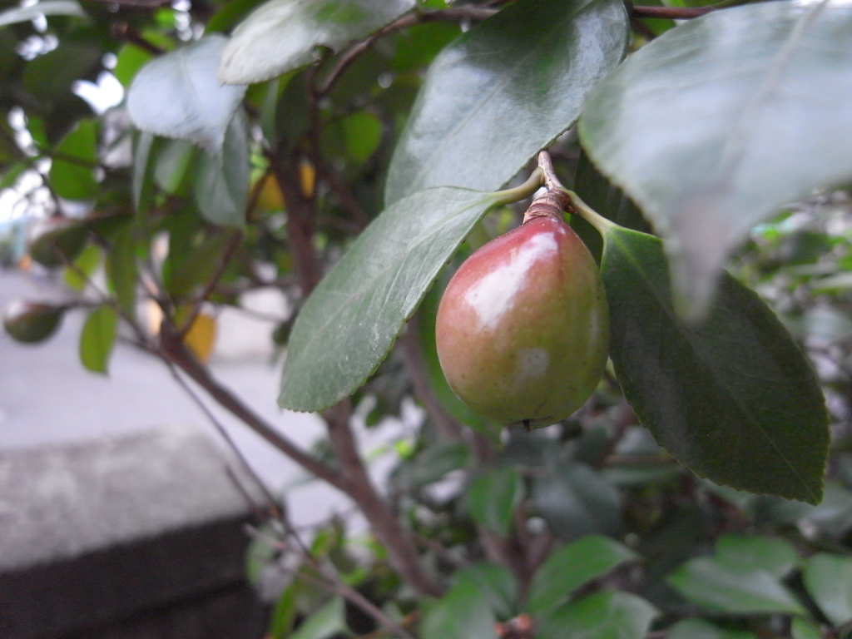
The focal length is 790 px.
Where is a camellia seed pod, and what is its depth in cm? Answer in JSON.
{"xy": [526, 322], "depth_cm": 14.4}
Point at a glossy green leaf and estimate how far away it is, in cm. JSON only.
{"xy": [714, 378], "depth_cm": 16.1}
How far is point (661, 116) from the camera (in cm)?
12.7
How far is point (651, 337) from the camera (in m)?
0.162
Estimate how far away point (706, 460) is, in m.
0.161
